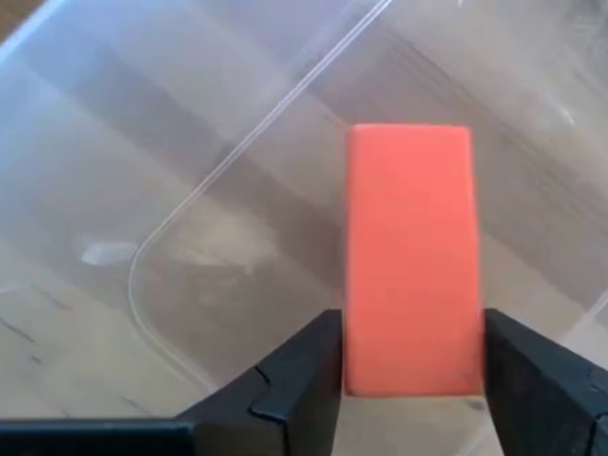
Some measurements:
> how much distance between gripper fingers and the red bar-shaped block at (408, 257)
0.7 inches
